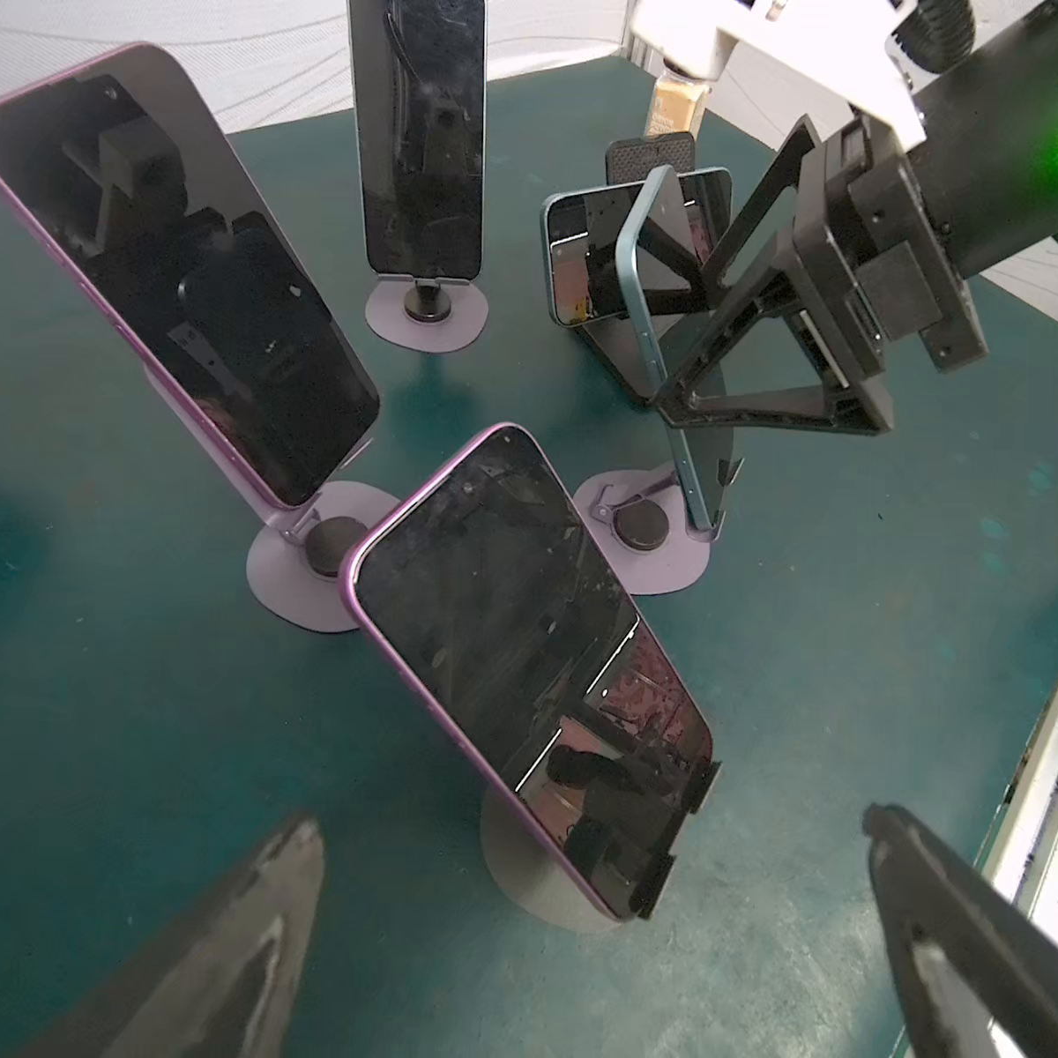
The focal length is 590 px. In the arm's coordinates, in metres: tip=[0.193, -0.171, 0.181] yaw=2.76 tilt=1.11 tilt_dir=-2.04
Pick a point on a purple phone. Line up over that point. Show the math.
Purple phone: at (488, 597)
Where the gripper would land: (509, 928)
Offset right in the image ≈ -0.020 m
Offset up in the image ≈ 0.065 m
Image right, in the arm's axes = (cos(yaw), sin(yaw)) = (cos(2.76), sin(2.76)) = (-0.928, 0.372)
Image up, in the arm's axes = (-sin(yaw), cos(yaw)) = (-0.372, -0.928)
Move = offset right · image right + offset up · image up = -0.020 · (-0.928, 0.372) + 0.065 · (-0.372, -0.928) = (-0.006, -0.068) m
Goal = tip + move = (0.193, -0.171) + (-0.006, -0.068) = (0.187, -0.239) m
Distance to move = √((-0.006)² + (-0.068)²) = 0.068 m
Lined up to begin with (within 0.02 m)? 0.068 ≥ 0.02, so no
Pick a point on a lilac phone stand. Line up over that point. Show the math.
Lilac phone stand: at (429, 317)
Where the gripper would land: (509, 928)
Offset right in the image ≈ -0.082 m
Offset up in the image ≈ 0.337 m
Image right, in the arm's axes = (cos(yaw), sin(yaw)) = (cos(2.76), sin(2.76)) = (-0.928, 0.372)
Image up, in the arm's axes = (-sin(yaw), cos(yaw)) = (-0.372, -0.928)
Move = offset right · image right + offset up · image up = -0.082 · (-0.928, 0.372) + 0.337 · (-0.372, -0.928) = (-0.049, -0.343) m
Goal = tip + move = (0.193, -0.171) + (-0.049, -0.343) = (0.144, -0.514) m
Distance to move = √((-0.049)² + (-0.343)²) = 0.346 m
Lined up to begin with (within 0.02 m)? 0.346 ≥ 0.02, so no
